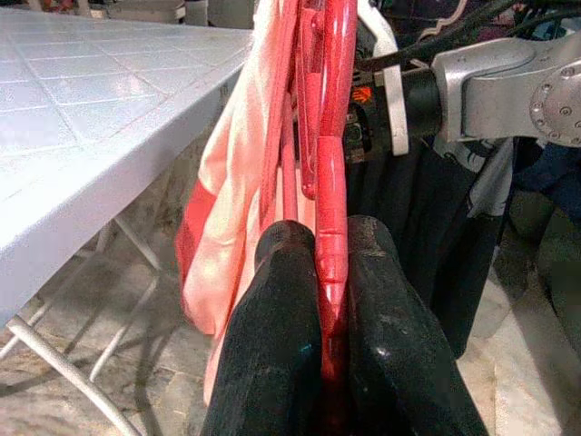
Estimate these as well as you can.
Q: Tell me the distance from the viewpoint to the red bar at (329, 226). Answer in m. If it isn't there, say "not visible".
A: 0.07 m
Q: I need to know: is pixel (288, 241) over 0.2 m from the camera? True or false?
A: false
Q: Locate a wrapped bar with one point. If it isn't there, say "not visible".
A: not visible
